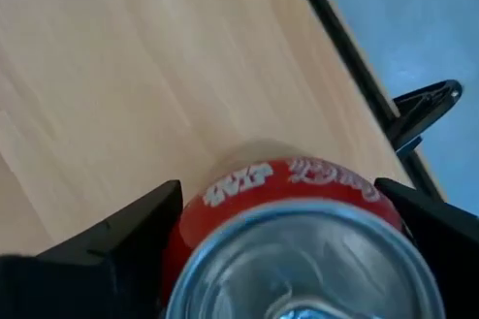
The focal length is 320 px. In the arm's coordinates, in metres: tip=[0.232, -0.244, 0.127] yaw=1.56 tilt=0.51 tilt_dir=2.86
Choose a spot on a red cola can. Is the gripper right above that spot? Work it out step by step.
Red cola can: at (289, 247)
Going straight down, the gripper lands at: (277, 199)
Offset right in the picture ≈ -0.006 m, after correcting for the viewing angle (in raw pixels, the point is right of the landing spot)
Offset up in the picture ≈ -0.010 m
Picture right, in the arm's axes = (cos(yaw), sin(yaw)) = (cos(1.56), sin(1.56)) = (0.011, 1.000)
Picture up, in the arm's axes = (-sin(yaw), cos(yaw)) = (-1.000, 0.011)
Move = offset right * picture right + offset up * picture up = -0.006 * (0.011, 1.000) + (-0.010) * (-1.000, 0.011) = (0.010, -0.006) m
New position = tip + move = (0.232, -0.244) + (0.010, -0.006) = (0.242, -0.250) m
Length of the move = sqrt(0.010^2 + (-0.006)^2) = 0.012 m
Lined up (within 0.02 m)? 0.012 < 0.02, so yes
